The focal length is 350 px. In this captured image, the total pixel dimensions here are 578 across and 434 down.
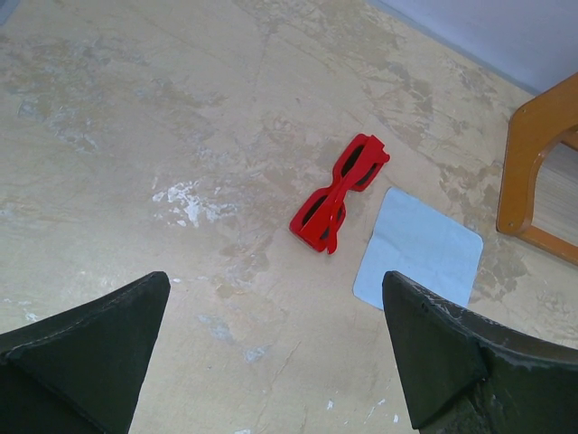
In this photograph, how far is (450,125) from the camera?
45.2 cm

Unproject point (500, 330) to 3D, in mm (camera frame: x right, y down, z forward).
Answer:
(50, 27, 84)

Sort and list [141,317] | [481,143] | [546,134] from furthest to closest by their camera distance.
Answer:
[481,143], [546,134], [141,317]

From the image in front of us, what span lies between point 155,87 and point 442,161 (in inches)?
13.34

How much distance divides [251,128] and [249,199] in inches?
3.06

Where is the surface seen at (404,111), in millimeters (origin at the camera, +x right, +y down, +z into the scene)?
(137, -135, 435)

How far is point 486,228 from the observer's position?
0.430 metres

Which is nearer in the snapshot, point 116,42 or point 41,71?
point 41,71

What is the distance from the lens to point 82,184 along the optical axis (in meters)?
0.311

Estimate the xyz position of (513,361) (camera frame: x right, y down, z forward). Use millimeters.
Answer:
(39, 25, 62)

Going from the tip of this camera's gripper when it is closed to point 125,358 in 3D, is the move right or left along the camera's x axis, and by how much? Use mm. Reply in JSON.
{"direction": "left", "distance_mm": 44}

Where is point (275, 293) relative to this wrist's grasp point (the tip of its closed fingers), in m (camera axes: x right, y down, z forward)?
(-0.009, 0.045, 0.190)

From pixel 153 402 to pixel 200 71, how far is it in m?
0.319

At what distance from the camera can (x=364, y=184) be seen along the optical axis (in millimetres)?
388

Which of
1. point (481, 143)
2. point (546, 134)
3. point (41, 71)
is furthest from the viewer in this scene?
point (481, 143)

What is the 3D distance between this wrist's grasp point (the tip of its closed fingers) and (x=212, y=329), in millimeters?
193

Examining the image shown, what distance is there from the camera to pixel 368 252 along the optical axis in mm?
377

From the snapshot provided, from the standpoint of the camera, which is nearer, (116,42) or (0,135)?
(0,135)

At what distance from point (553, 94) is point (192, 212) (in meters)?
0.455

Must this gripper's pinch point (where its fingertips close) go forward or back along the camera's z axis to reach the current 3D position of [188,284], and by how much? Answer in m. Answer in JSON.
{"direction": "forward", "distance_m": 0.169}

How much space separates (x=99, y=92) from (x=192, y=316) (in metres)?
0.231

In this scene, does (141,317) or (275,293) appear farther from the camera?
(275,293)

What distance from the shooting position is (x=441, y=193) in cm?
42.2

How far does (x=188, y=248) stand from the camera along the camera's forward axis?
325 mm

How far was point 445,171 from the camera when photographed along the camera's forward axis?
432 millimetres

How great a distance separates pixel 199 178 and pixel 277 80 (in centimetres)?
14.7

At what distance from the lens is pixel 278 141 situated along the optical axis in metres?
0.376
